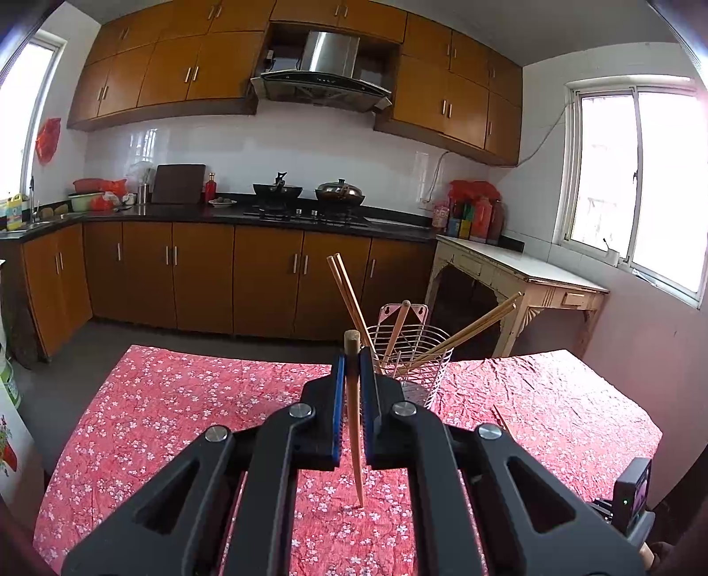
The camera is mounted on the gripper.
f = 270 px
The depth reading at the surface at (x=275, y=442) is 0.06 metres.
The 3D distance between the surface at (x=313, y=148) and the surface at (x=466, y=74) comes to 1.29 metres.
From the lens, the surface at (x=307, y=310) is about 1.59 metres away.
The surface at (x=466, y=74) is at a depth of 1.40 metres.
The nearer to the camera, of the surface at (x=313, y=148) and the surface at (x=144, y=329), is the surface at (x=144, y=329).
